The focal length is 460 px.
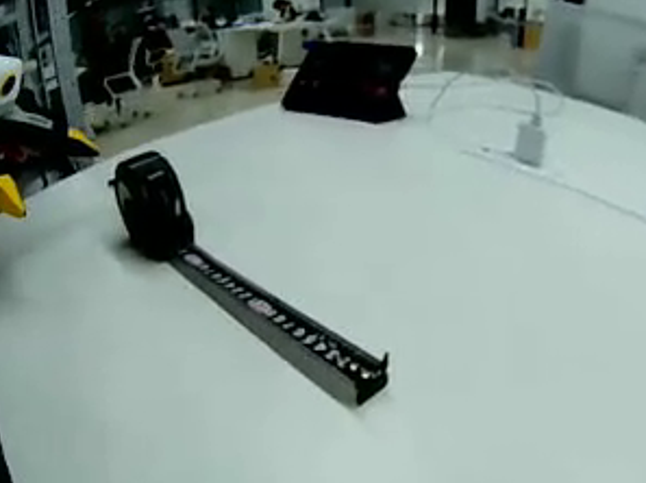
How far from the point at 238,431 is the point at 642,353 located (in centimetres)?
25.8

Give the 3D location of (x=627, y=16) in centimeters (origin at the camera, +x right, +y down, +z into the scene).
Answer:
(73.0, -61.8, 88.5)

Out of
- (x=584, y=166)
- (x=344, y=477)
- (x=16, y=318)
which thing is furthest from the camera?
(x=584, y=166)

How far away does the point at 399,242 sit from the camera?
0.371 meters

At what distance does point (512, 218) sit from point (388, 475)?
0.281 m

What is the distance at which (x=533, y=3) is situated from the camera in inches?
185.73

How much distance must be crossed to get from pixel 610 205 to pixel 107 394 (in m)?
0.486

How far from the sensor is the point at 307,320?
0.284m

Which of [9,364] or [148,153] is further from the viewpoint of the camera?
[148,153]

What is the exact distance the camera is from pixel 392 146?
0.563 m

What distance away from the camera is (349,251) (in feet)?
1.204

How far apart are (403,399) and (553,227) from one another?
0.794 feet

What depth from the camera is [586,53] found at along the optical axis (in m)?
0.993

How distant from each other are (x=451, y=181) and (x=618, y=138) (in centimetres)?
38.5

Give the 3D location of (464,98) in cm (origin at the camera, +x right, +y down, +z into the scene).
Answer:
(24.5, -26.4, 77.8)

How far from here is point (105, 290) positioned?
0.365 meters

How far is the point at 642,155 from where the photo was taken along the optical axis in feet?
1.838

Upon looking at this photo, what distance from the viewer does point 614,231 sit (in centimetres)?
37.3

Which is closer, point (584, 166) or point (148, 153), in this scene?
point (148, 153)

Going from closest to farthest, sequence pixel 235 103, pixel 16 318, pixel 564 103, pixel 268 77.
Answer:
1. pixel 16 318
2. pixel 564 103
3. pixel 235 103
4. pixel 268 77

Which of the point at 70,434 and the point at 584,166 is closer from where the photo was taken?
the point at 70,434

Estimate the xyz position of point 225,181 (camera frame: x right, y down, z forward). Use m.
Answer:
(-0.112, -0.070, 0.517)

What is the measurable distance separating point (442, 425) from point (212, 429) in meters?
0.125
